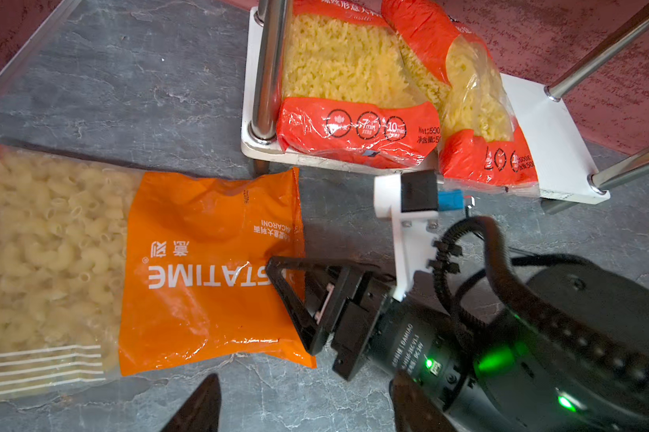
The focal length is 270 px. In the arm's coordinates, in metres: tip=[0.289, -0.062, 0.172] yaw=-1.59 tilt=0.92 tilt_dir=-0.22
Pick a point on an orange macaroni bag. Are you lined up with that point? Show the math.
Orange macaroni bag: pixel (105, 279)
Spot straight below the gripper: (257, 373)
Gap right in the image ≈ -0.117 m
Gap up in the image ≈ 0.061 m
Image right, in the arm's axes = (cos(yaw), sin(yaw)) = (cos(-1.59), sin(-1.59)) = (-0.019, -1.000)
Image up, in the arm's axes = (-sin(yaw), cos(yaw)) = (1.000, -0.019)
Move = gap right × image right + gap up × image up = -0.117 × (-0.019, -1.000) + 0.061 × (1.000, -0.019) = (0.063, 0.116) m
New position = tip + move = (0.289, -0.062) + (0.063, 0.116) = (0.352, 0.054) m
Length of the move = √(0.063² + 0.116²) = 0.132 m
Lined up (within 0.02 m)? 0.132 ≥ 0.02, so no
